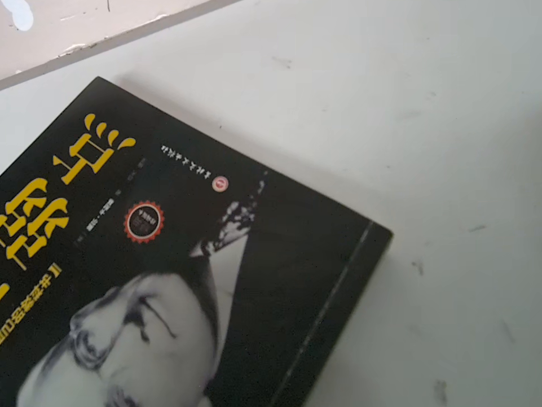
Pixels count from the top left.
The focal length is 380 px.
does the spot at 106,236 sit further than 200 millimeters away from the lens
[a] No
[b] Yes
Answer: [a] No
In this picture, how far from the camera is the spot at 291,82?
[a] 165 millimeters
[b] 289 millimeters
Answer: [a] 165 millimeters
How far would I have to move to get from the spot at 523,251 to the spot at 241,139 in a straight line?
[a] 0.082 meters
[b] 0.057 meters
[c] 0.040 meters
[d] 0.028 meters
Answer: [a] 0.082 meters
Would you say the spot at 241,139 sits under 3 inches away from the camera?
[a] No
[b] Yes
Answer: [a] No
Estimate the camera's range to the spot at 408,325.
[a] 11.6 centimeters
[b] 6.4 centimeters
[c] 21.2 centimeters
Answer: [a] 11.6 centimeters
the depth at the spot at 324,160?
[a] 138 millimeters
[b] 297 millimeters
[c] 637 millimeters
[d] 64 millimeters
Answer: [a] 138 millimeters
